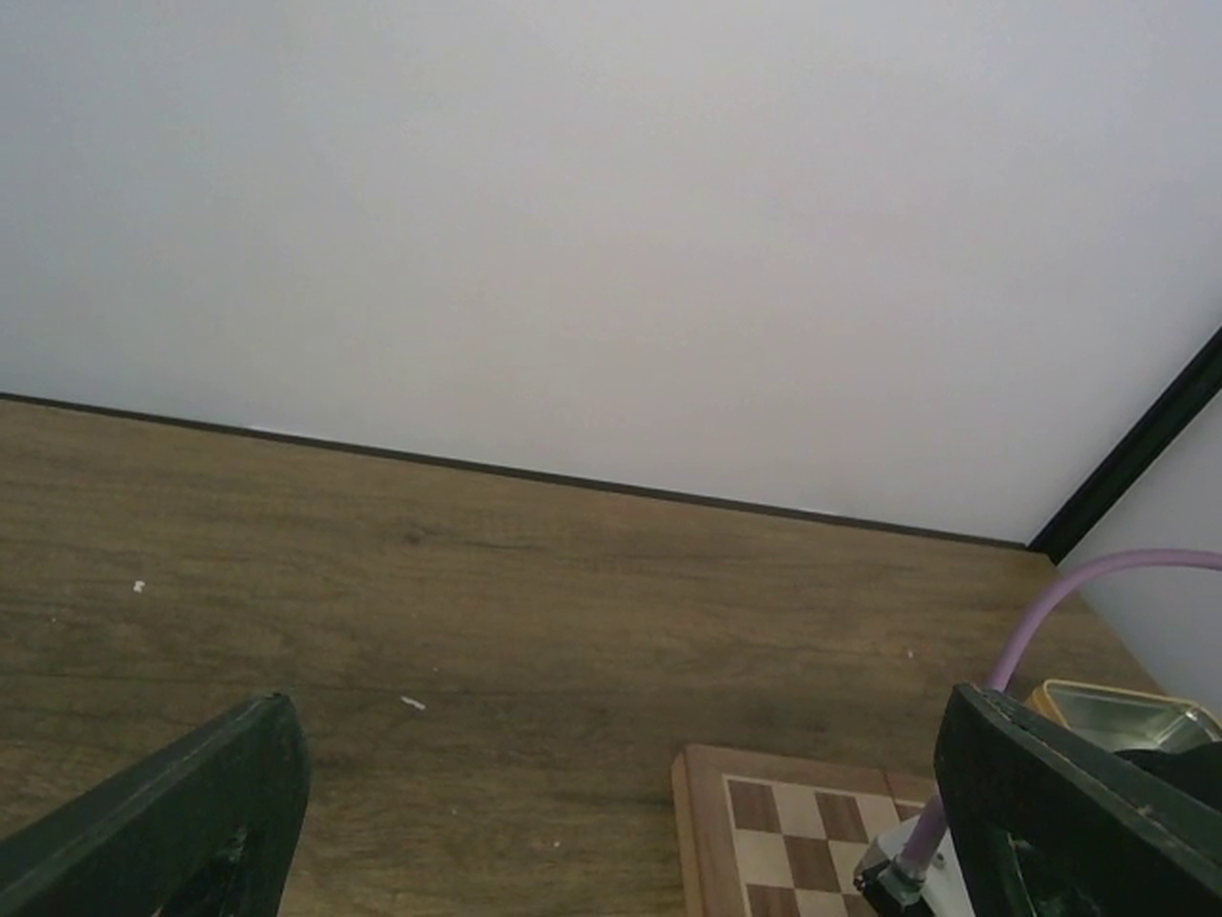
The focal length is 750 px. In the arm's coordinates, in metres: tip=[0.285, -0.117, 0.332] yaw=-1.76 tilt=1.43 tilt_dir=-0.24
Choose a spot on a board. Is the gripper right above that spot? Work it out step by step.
Board: at (774, 830)
Going straight down, the gripper lands: below the image
Gap right in the image ≈ 0.196 m
Gap up in the image ≈ 0.185 m
Image right, in the arm's axes = (cos(yaw), sin(yaw)) = (cos(-1.76), sin(-1.76)) = (-0.188, -0.982)
Image up, in the arm's axes = (-sin(yaw), cos(yaw)) = (0.982, -0.188)
Move = gap right * image right + gap up * image up = 0.196 * (-0.188, -0.982) + 0.185 * (0.982, -0.188) = (0.145, -0.227) m
New position = tip + move = (0.285, -0.117) + (0.145, -0.227) = (0.430, -0.344) m
Length of the move = sqrt(0.145^2 + (-0.227)^2) = 0.269 m
Lined up (within 0.02 m)? 0.269 >= 0.02, so no
